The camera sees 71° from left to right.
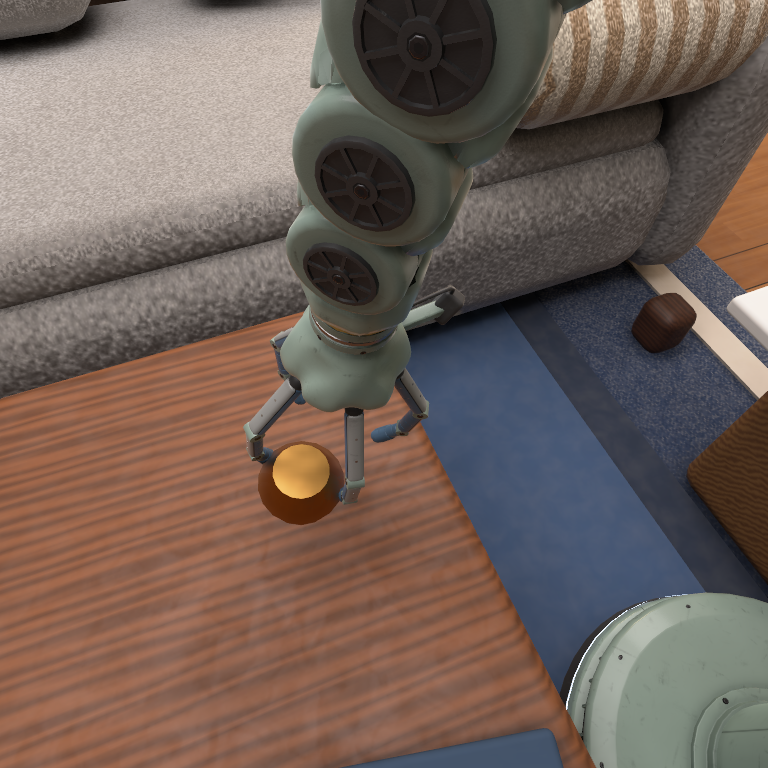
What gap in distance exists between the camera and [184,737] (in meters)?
0.498

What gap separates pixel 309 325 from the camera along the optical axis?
0.360 metres

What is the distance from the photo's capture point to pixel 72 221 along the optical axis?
0.824 m

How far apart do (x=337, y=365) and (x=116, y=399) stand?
18.91 inches

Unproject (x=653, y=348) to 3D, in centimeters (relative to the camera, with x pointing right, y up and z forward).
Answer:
(63.6, 8.4, 126.6)

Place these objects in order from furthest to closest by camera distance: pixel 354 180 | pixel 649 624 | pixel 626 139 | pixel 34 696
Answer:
pixel 626 139 > pixel 649 624 > pixel 34 696 > pixel 354 180

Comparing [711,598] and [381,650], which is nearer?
[381,650]

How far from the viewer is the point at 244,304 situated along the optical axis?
0.933 m

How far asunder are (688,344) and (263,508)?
1137 mm

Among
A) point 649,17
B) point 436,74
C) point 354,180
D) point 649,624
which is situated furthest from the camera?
point 649,17

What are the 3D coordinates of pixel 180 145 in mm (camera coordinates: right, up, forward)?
(-356, 418, 939)

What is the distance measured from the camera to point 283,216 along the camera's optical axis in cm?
89.6

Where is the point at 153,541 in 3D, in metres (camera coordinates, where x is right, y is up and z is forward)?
(-0.259, -0.177, 0.602)

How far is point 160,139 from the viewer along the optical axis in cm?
94.9

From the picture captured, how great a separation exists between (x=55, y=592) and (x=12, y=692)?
0.093 metres

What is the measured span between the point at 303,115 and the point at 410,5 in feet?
0.205

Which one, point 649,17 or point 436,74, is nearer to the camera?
point 436,74

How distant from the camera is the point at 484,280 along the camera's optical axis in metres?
1.122

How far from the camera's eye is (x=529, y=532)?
1.024m

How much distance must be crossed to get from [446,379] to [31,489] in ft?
2.708

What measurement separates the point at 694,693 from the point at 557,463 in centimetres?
49.8

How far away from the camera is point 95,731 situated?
0.500 metres
